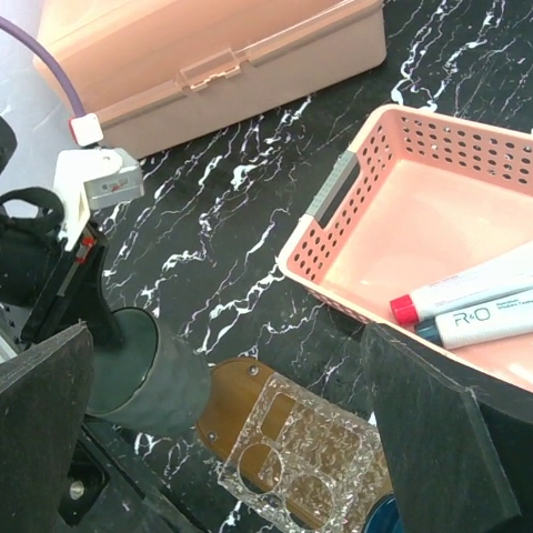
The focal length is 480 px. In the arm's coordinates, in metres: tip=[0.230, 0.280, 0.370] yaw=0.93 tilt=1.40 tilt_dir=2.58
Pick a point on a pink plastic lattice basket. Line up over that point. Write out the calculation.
Pink plastic lattice basket: pixel (496, 139)
Where the gripper would land: (394, 462)
Offset right in the image: about 0.146 m
Offset up in the image: about 0.254 m
Image right, in the arm's axes = (cos(yaw), sin(yaw)) = (cos(0.93), sin(0.93)) = (0.598, 0.802)
Image up, in the arm's axes = (-sin(yaw), cos(yaw)) = (-0.802, 0.598)
Move = offset right * image right + offset up * image up = 0.146 * (0.598, 0.802) + 0.254 * (-0.802, 0.598) = (-0.116, 0.269) m
Goal = tip + move = (0.230, 0.280) + (-0.116, 0.269) = (0.114, 0.549) m
Distance to move = sqrt((-0.116)^2 + 0.269^2) = 0.293 m
Lined up to begin with (within 0.02 m)? 0.293 >= 0.02, so no
